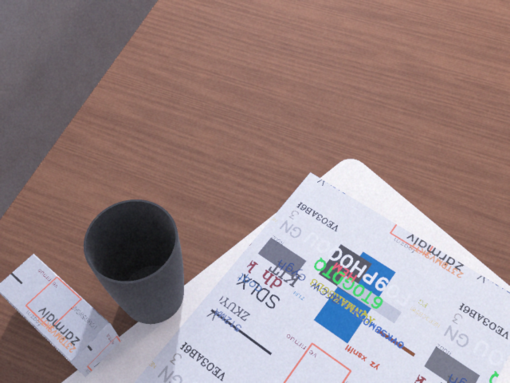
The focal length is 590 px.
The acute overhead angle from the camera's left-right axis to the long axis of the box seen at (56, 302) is 40°.
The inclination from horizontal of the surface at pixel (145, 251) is 84°.
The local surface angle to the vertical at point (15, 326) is 90°.
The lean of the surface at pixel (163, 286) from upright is 2°.
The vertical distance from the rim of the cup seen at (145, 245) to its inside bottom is 9.1 centimeters.
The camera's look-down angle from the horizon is 58°.
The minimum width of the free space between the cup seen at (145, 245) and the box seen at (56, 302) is 1.3 centimeters.
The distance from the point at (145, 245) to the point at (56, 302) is 7.6 centimeters.
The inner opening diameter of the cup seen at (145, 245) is 5.8 centimeters.
